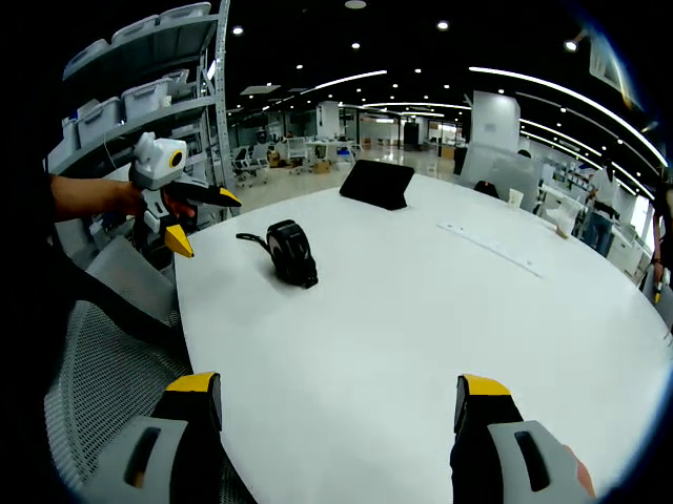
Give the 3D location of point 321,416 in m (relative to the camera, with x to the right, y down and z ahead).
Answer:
(-0.017, 0.142, 0.176)

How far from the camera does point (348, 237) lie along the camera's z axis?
0.456 metres

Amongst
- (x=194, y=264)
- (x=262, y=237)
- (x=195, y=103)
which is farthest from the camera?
(x=195, y=103)

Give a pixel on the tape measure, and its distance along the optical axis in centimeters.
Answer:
[291,252], 32.0 centimeters

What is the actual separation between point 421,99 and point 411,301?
6.213m

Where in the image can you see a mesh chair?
[116, 356]

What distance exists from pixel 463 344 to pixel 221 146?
3.776ft

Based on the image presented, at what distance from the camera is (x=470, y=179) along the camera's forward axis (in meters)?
1.005

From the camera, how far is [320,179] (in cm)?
355.0

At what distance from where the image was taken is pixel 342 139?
4.873 metres

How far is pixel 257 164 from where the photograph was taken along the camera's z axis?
4219 mm

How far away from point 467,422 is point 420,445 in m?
0.129

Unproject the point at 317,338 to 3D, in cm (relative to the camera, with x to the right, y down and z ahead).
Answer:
(-2.7, 8.6, 25.6)

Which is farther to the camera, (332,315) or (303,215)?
(303,215)

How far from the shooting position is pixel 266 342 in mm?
250

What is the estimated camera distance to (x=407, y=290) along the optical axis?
0.320 metres

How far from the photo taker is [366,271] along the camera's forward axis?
14.21 inches

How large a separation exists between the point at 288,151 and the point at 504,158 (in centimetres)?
429.3

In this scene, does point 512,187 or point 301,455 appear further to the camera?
point 512,187
